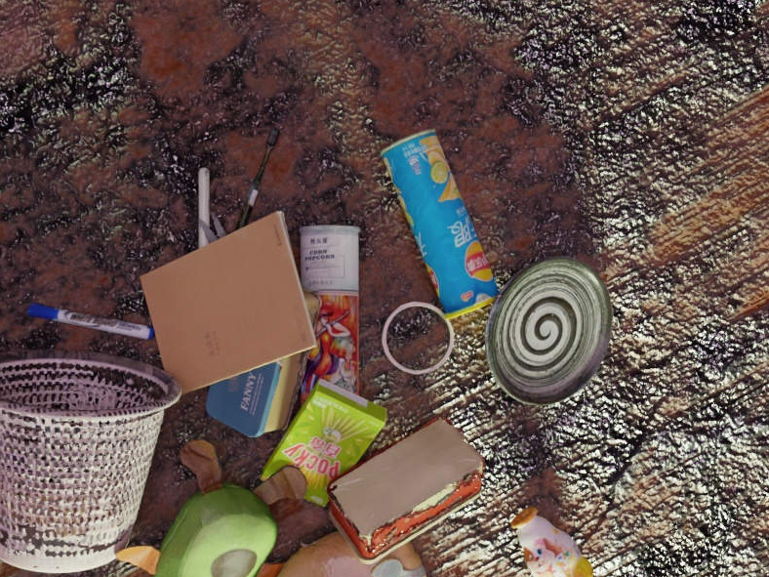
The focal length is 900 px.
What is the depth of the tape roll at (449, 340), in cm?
106.3
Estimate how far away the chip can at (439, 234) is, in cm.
103.7
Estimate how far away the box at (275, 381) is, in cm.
100.2
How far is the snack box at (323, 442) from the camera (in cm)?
100.3
